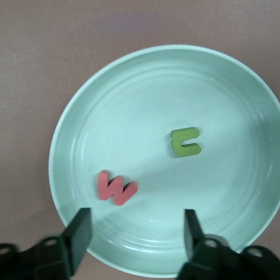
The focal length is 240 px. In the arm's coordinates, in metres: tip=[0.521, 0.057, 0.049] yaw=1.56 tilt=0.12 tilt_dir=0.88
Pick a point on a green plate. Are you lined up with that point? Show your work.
Green plate: pixel (245, 97)
Where the gripper would land: (136, 191)
Error right in the picture ~ 0.093 m
Error up in the picture ~ 0.082 m
Picture right, in the arm's axes = (cos(yaw), sin(yaw)) = (cos(1.56), sin(1.56)) = (0.011, 1.000)
Picture up, in the arm's axes = (-sin(yaw), cos(yaw)) = (-1.000, 0.011)
Move = error right * picture right + error up * picture up = 0.093 * (0.011, 1.000) + 0.082 * (-1.000, 0.011) = (-0.081, 0.094) m
Target = tip + move = (0.521, 0.057) + (-0.081, 0.094) = (0.440, 0.151) m
Distance to move = sqrt((-0.081)**2 + 0.094**2) = 0.124 m
Lined up (within 0.02 m)? 0.124 >= 0.02, so no
